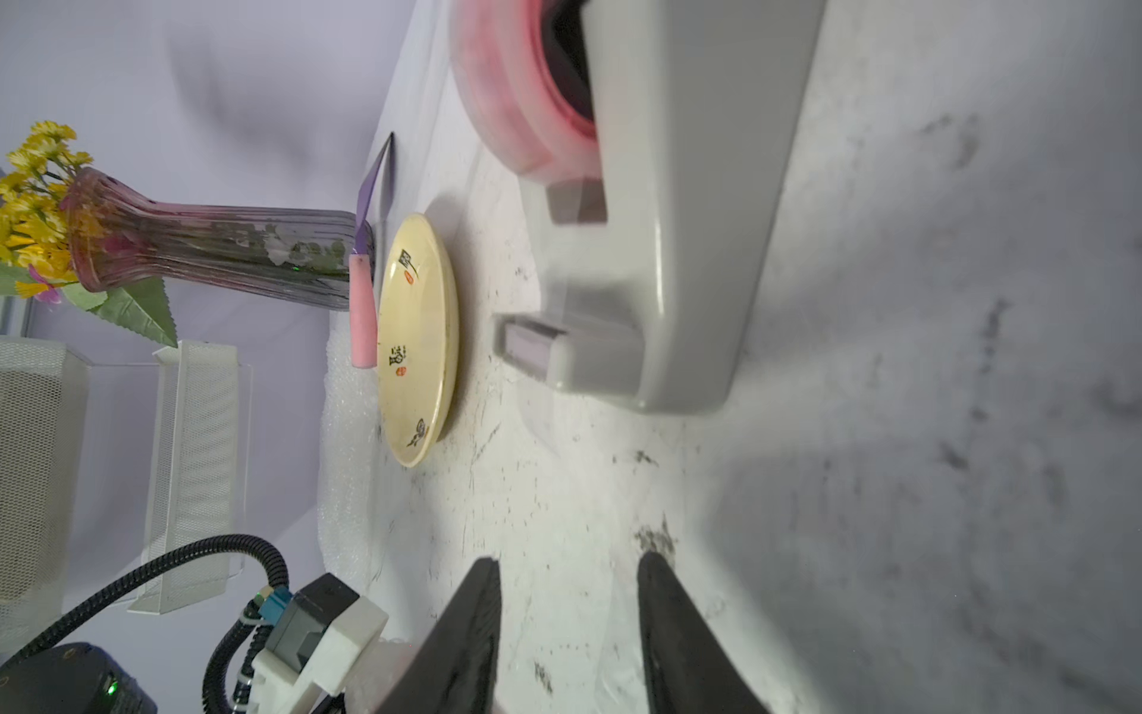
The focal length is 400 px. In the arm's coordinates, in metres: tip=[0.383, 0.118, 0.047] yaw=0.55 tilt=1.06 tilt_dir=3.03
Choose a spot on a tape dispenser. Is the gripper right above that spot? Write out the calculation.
Tape dispenser: at (668, 246)
Where the gripper would land: (662, 550)
Offset right in the picture ~ 0.030 m
Offset up in the picture ~ 0.067 m
Picture right, in the arm's axes = (cos(yaw), sin(yaw)) = (cos(0.55), sin(0.55)) = (0.853, 0.523)
Picture up, in the arm's axes = (-sin(yaw), cos(yaw)) = (-0.523, 0.853)
Move = offset right * picture right + offset up * picture up = 0.030 * (0.853, 0.523) + 0.067 * (-0.523, 0.853) = (-0.009, 0.073) m
New position = tip + move = (0.383, 0.118) + (-0.009, 0.073) = (0.374, 0.191) m
Length of the move = sqrt((-0.009)**2 + 0.073**2) = 0.074 m
Lined up (within 0.02 m)? 0.074 >= 0.02, so no
